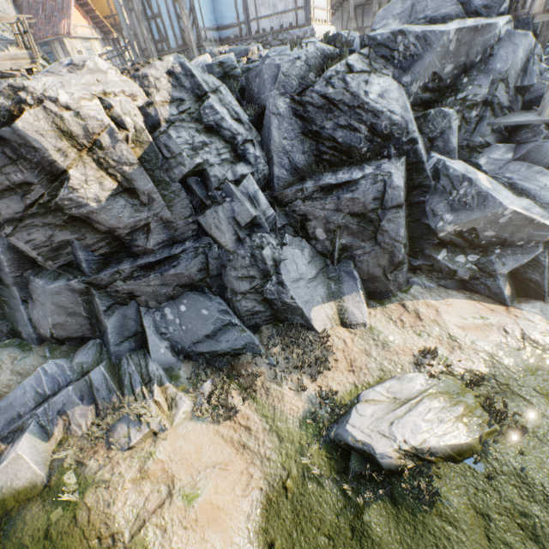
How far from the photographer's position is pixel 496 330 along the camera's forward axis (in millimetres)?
9328

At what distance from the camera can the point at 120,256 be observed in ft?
27.0

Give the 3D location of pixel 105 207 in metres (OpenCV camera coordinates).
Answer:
(-4.41, -1.75, 7.14)

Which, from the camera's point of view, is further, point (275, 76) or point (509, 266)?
point (509, 266)

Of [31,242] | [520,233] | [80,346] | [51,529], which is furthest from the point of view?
[520,233]

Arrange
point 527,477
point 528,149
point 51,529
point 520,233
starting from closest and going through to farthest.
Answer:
point 51,529 → point 527,477 → point 520,233 → point 528,149

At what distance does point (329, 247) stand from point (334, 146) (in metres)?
3.32

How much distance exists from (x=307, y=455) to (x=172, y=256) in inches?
259

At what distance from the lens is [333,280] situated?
31.4 ft

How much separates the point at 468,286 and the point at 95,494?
1338cm

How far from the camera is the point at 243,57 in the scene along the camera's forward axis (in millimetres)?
9930

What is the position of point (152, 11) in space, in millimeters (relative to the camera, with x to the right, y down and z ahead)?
(-5914, -12721, 13281)

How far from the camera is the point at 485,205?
9164 mm

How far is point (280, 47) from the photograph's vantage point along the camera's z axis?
28.7 feet

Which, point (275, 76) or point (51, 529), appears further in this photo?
point (275, 76)

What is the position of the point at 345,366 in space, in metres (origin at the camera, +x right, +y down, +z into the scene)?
(2.16, 2.81, 8.36)

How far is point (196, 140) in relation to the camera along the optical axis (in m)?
7.50

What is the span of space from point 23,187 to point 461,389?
12552mm

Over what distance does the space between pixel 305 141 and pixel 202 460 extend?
31.4ft

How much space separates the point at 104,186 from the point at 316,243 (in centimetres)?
639

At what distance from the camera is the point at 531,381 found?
8.09m

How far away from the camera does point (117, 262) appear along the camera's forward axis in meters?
8.16

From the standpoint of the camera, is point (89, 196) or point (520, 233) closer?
point (89, 196)
